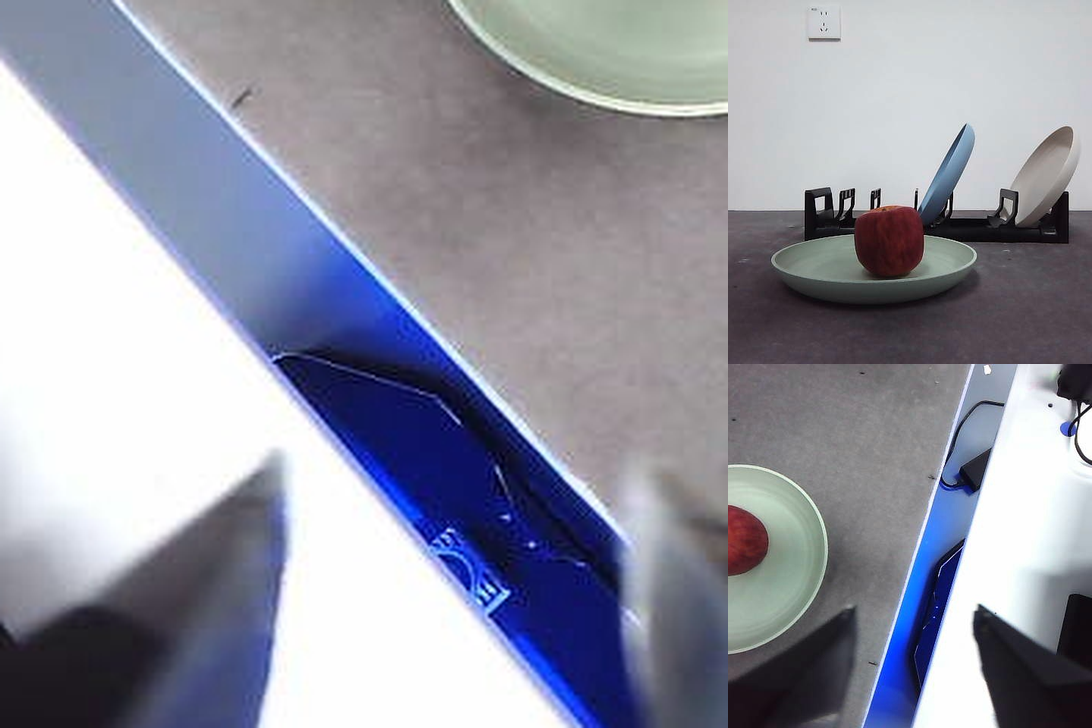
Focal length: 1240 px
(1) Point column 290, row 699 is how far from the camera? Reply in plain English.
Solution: The distance between the lens and point column 290, row 699 is 412 mm.
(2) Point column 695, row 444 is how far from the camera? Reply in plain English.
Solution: The distance between the lens and point column 695, row 444 is 394 mm.
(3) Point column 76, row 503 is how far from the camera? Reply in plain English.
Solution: The distance between the lens and point column 76, row 503 is 443 mm.
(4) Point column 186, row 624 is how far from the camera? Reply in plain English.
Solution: The distance between the lens and point column 186, row 624 is 99 mm.
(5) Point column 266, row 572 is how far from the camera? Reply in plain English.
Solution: The distance between the lens and point column 266, row 572 is 122 mm.
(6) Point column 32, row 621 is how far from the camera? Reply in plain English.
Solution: The distance between the lens and point column 32, row 621 is 441 mm.
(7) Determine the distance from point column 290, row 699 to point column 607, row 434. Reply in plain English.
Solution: The 3D distance between point column 290, row 699 and point column 607, row 434 comes to 132 mm.
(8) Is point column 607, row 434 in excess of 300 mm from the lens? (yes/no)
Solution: yes
